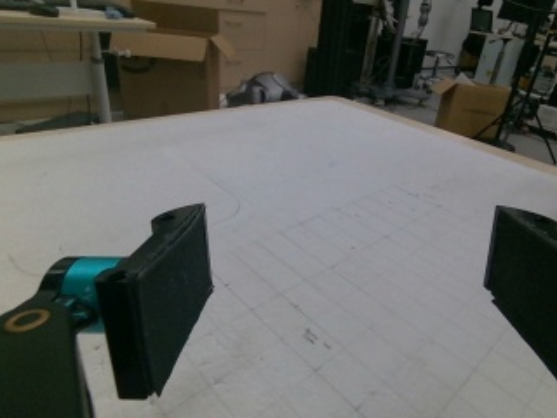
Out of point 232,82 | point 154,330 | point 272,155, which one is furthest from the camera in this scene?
point 232,82

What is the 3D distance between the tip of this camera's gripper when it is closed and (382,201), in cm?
21.4

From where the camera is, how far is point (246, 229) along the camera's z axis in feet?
0.865

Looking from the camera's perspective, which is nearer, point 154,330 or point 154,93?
point 154,330

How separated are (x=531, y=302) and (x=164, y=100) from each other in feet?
7.643

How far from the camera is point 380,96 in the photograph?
3.416 m

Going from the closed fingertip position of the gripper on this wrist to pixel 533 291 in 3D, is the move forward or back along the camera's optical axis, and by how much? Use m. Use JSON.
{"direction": "back", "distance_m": 0.036}

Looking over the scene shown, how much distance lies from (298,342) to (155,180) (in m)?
0.197

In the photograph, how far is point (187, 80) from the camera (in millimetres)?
2132

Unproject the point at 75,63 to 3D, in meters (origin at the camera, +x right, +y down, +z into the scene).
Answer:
(-0.898, -0.649, 1.760)

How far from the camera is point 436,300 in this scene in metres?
0.210

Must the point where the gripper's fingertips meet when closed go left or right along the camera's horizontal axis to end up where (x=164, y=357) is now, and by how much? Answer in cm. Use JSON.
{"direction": "left", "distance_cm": 4.2}

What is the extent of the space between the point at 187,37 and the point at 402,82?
2493 mm

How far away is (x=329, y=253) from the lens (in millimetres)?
245

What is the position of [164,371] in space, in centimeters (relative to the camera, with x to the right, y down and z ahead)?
(-2.2, 3.2, 7.6)

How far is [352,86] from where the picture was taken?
133.20 inches

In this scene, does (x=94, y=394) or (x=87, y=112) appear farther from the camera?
(x=87, y=112)

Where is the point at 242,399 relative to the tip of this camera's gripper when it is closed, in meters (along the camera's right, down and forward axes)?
(-0.034, 0.070, 0.042)

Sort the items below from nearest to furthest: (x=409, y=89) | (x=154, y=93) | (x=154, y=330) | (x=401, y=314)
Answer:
(x=154, y=330) < (x=401, y=314) < (x=154, y=93) < (x=409, y=89)

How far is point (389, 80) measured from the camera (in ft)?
11.393

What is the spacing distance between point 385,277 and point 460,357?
6.3 cm

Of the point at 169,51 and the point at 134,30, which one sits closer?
the point at 134,30

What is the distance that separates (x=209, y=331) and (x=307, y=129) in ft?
1.092

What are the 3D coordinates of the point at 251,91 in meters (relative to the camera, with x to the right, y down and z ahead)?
(-0.167, -0.755, 2.451)

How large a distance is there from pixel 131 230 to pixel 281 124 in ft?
0.898

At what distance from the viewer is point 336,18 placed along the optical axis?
2586mm

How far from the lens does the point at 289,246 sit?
249mm
